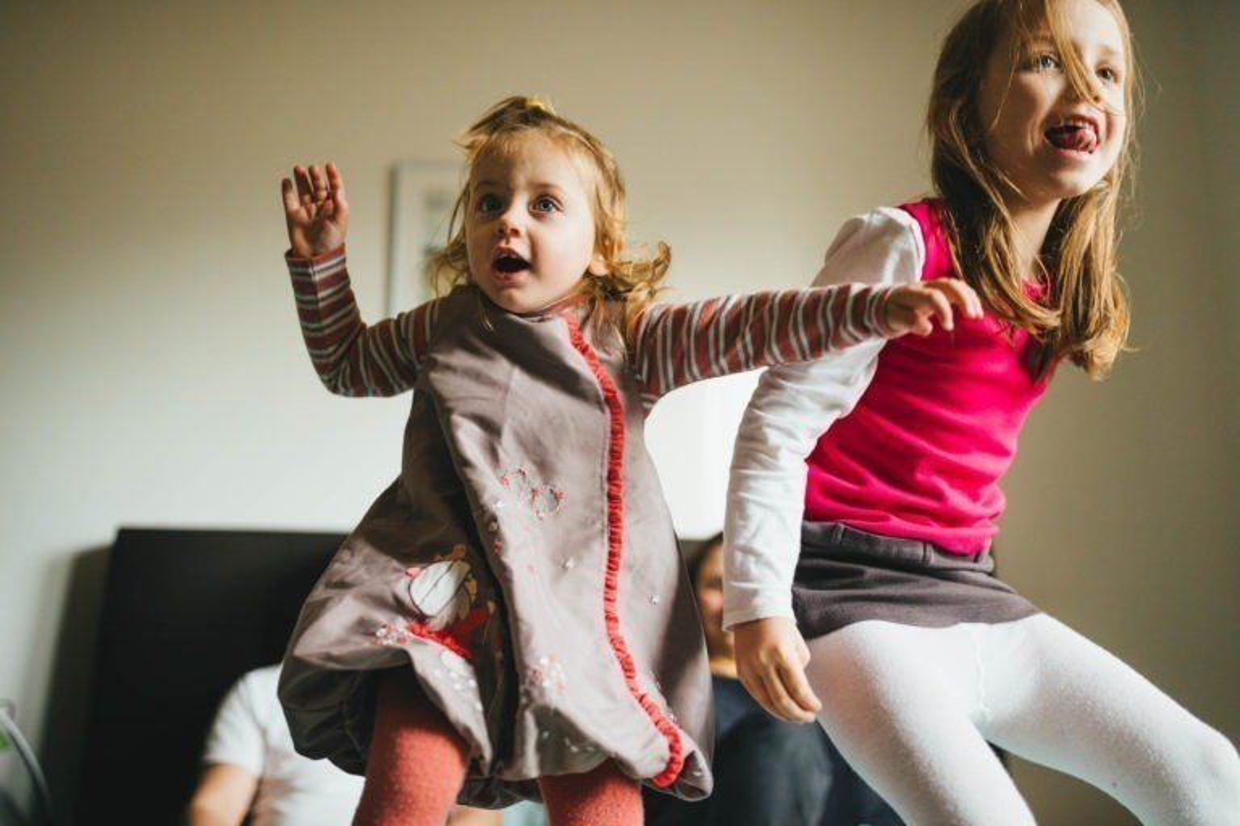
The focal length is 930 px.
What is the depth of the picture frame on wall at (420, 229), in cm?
237.7
